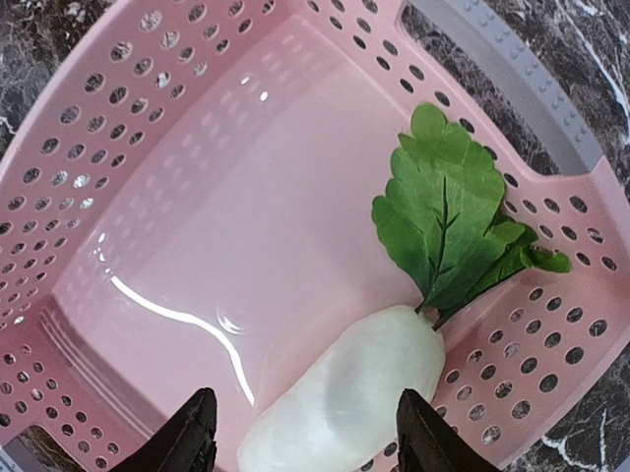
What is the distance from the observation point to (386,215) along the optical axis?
0.520 ft

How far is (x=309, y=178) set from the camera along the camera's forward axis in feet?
0.530

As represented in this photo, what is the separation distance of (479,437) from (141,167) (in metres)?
0.205

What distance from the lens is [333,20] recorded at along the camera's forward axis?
132 millimetres

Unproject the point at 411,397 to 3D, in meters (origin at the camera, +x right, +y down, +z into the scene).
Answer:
(0.030, 0.045, 0.084)

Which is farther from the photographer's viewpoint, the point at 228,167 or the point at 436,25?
the point at 228,167

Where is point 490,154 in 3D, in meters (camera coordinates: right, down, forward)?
(0.076, -0.034, 0.122)

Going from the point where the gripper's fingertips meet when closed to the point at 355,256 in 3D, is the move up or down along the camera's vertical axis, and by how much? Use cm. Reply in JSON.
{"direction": "up", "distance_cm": 4.2}

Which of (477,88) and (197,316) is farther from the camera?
(197,316)

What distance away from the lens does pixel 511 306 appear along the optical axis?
0.495 ft

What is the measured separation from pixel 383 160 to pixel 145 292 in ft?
0.478

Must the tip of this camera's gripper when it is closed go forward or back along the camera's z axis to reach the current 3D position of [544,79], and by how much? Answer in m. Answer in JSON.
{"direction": "back", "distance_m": 0.019}

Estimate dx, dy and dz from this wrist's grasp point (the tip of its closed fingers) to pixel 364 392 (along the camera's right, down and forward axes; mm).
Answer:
(23, 11, 31)

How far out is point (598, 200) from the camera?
0.081 m

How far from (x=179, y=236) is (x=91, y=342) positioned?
0.327ft

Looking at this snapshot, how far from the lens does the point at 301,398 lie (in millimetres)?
136

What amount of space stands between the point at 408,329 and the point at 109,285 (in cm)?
16.3

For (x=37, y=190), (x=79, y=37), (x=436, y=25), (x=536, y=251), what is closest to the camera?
(x=436, y=25)

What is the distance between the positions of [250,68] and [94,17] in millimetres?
128

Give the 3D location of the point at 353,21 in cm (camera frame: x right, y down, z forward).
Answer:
(2.0, -9.1, 12.1)

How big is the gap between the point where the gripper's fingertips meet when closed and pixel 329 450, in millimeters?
52

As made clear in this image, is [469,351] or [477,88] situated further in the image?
[469,351]

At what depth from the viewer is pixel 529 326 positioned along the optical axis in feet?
0.426

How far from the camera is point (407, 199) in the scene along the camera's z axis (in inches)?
6.04

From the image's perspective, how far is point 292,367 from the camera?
17.3 cm

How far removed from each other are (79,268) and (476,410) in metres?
0.226

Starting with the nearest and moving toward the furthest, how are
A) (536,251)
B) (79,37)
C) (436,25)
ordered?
(436,25)
(536,251)
(79,37)
